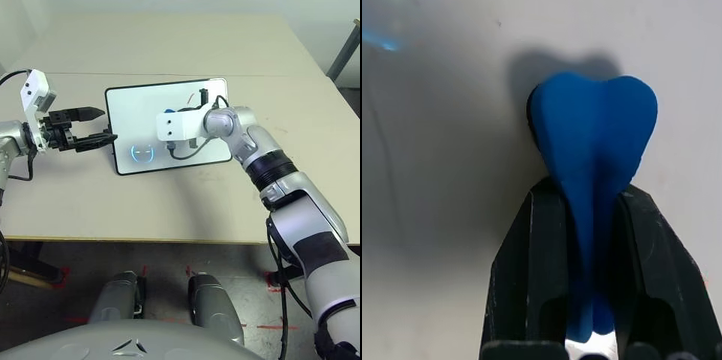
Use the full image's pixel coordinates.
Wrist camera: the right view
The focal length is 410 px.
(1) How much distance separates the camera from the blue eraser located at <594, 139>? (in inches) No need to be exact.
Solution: roughly 4 inches
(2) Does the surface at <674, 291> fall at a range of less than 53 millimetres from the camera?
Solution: nope
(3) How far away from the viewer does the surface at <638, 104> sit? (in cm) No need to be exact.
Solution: roughly 11 centimetres
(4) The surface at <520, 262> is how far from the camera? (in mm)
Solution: roughly 87 millimetres
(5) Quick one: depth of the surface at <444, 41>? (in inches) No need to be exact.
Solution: roughly 4 inches
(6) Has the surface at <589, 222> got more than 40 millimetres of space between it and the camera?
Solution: yep
